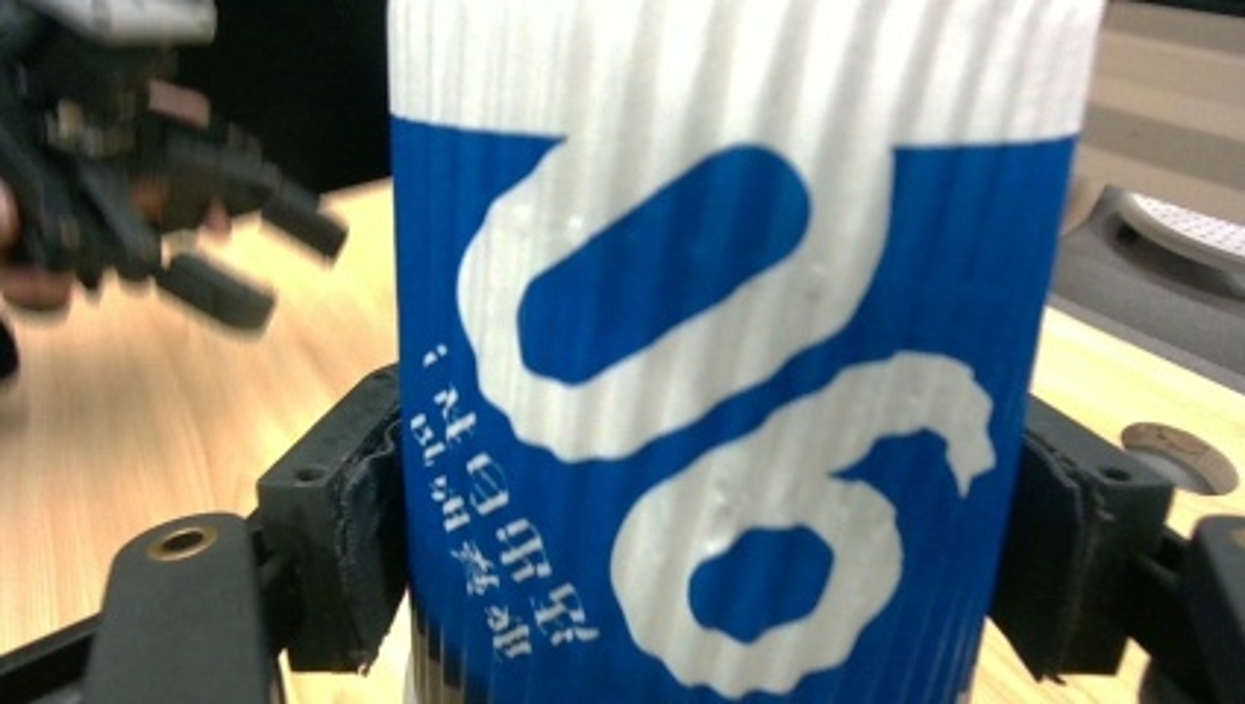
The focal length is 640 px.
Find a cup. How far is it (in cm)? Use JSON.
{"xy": [735, 353], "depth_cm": 4.8}
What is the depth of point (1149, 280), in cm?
159.0
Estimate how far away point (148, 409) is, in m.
0.339
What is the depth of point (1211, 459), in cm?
32.4
